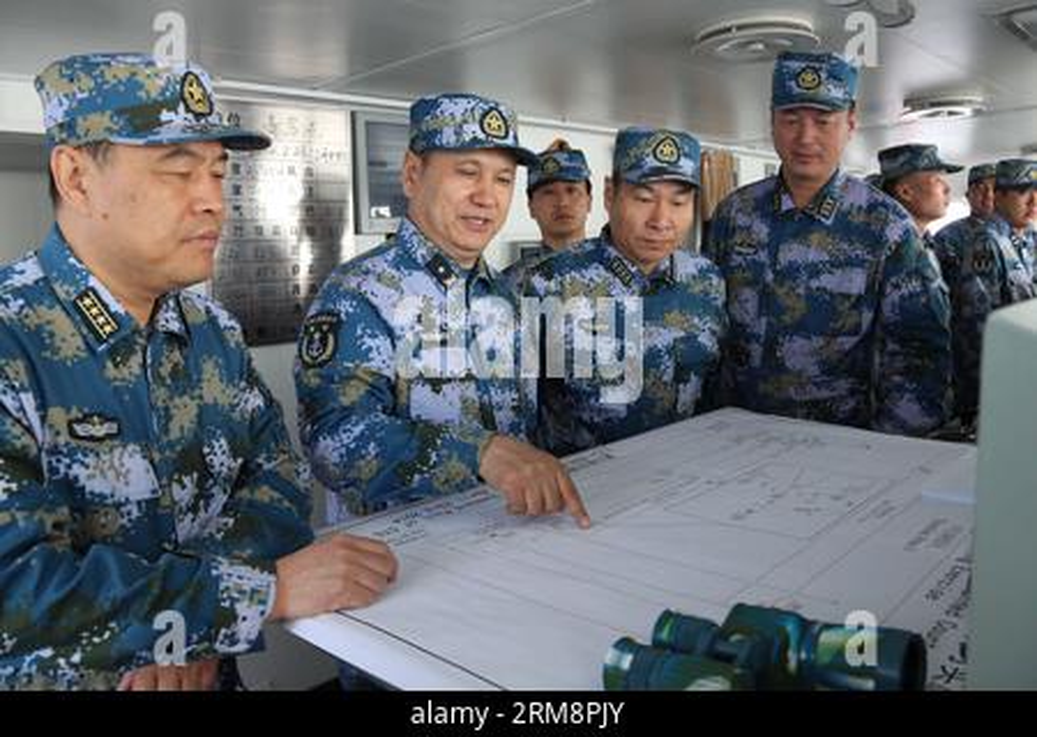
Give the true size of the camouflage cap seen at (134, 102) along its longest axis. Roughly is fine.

about 24 cm

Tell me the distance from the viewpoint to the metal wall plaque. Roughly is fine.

about 258 cm

